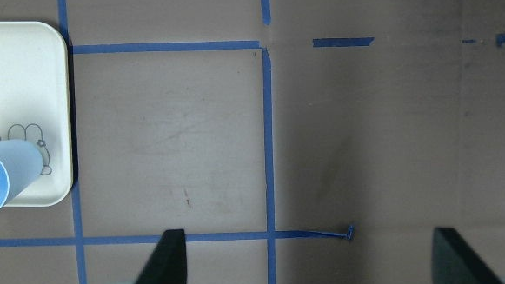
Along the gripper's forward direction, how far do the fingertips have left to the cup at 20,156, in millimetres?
284 mm or so.
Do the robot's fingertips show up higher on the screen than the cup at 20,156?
No.
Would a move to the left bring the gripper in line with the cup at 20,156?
Yes
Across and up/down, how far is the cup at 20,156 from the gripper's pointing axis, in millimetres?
It's 302 mm left and 49 mm down.
